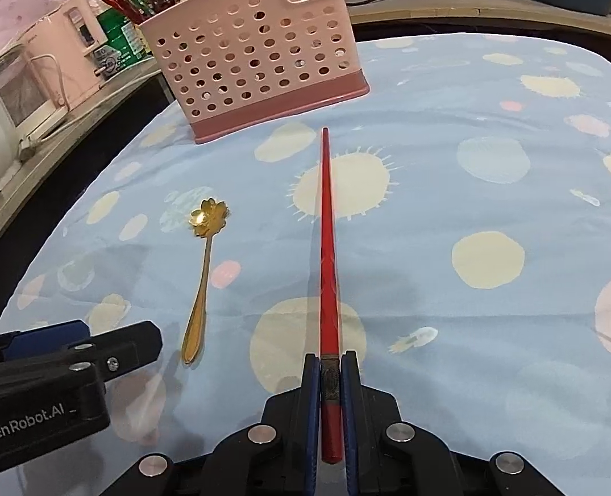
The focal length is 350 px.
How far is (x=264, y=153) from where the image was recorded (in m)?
0.280

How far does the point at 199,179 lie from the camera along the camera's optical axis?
0.943ft

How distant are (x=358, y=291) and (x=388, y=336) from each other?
0.093ft

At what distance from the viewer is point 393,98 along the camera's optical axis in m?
0.285

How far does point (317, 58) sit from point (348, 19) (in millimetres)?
47

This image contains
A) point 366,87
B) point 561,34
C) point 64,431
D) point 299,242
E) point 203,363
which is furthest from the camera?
point 561,34

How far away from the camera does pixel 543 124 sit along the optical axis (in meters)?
0.206

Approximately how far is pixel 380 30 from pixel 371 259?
520 mm

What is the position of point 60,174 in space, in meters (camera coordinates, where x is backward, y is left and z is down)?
(-0.530, 0.456, -0.145)

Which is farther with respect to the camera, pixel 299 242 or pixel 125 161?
pixel 125 161

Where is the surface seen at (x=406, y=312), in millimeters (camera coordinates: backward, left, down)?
(-145, -43, 28)

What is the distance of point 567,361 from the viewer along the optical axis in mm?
104

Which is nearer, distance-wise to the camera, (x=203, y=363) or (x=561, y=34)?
(x=203, y=363)

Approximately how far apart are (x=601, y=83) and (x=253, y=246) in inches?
15.19

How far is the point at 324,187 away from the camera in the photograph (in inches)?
8.43

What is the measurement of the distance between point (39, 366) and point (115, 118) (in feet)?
2.158

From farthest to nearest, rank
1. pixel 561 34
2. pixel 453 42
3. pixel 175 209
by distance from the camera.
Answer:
pixel 561 34, pixel 453 42, pixel 175 209

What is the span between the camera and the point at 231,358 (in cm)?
15.7

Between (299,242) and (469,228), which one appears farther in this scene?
(299,242)

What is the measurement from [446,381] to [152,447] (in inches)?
5.31

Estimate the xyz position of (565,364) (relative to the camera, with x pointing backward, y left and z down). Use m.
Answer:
(-0.103, -0.100, 0.043)

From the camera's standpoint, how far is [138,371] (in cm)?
16.8

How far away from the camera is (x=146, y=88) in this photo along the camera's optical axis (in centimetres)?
61.8
